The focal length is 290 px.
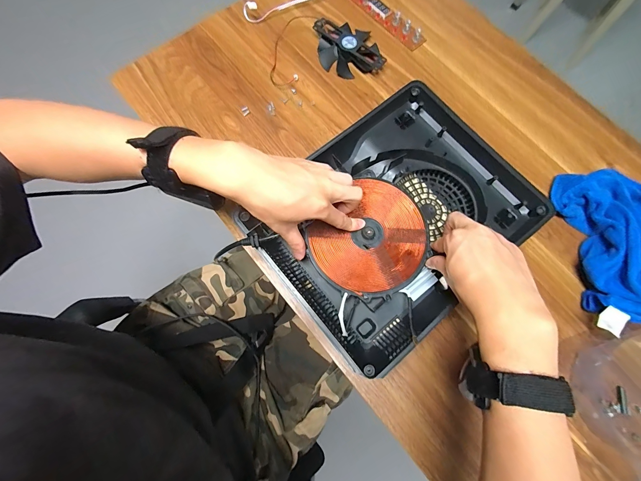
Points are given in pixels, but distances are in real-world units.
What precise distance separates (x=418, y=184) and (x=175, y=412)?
1.429 ft

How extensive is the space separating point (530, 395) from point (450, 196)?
29.5 centimetres

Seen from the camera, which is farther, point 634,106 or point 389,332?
point 634,106

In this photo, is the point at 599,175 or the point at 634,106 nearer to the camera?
the point at 599,175

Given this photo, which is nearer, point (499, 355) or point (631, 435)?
point (499, 355)

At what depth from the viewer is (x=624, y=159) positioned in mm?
474

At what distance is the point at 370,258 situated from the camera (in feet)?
1.23

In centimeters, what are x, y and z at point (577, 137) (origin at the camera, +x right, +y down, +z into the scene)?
(42.6, -17.1, 48.4)

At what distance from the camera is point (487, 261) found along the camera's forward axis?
0.905ft

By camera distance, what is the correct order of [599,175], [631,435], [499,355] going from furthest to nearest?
1. [599,175]
2. [631,435]
3. [499,355]

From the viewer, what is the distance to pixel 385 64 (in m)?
0.50

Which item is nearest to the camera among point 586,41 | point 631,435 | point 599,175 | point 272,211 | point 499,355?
point 499,355

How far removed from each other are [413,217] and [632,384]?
0.37 meters

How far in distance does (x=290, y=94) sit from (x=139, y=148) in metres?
0.30

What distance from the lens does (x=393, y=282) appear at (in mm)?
364

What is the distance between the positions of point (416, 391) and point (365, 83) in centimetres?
48.4

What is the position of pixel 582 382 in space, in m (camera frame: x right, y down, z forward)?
(0.350, 0.189, 0.390)

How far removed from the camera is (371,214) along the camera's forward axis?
0.39 meters

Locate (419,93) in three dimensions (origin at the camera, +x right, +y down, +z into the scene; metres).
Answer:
(0.149, -0.222, 0.439)

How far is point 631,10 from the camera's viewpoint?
1.29 m

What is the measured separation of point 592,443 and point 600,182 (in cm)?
36.0

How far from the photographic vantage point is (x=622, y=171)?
0.47 meters

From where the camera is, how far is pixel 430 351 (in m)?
0.39
